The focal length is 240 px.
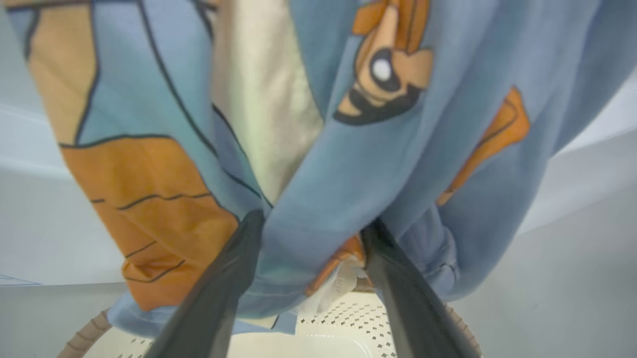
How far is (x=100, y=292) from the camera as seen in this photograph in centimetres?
26.0

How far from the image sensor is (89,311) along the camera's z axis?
24.9 cm

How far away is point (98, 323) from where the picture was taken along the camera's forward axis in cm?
15.3

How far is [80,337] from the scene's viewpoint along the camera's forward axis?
14.5 centimetres

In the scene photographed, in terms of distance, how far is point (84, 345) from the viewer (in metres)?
0.15
